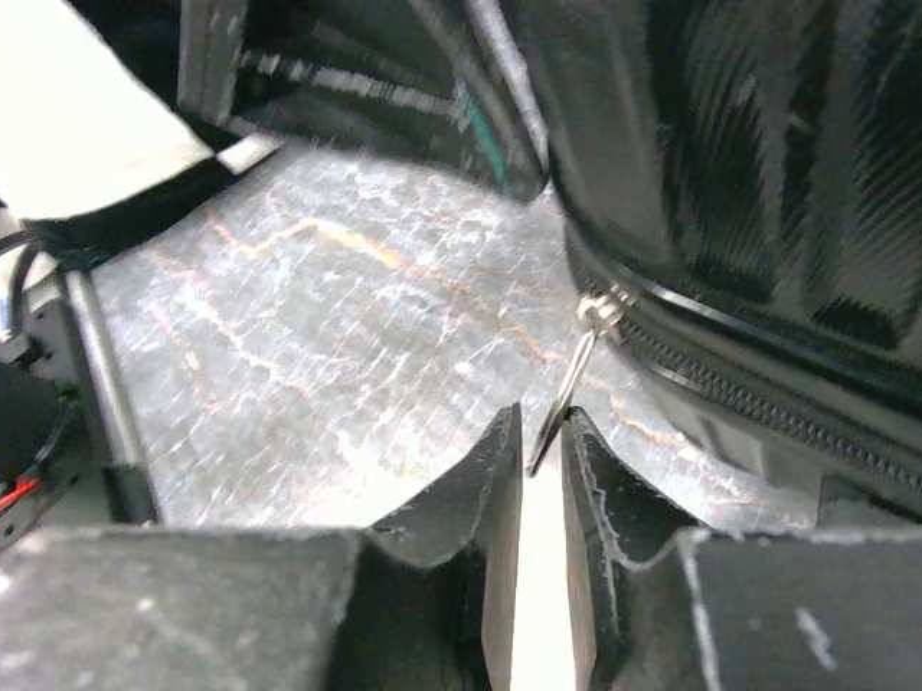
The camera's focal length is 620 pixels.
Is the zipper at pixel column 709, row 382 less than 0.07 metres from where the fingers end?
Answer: Yes
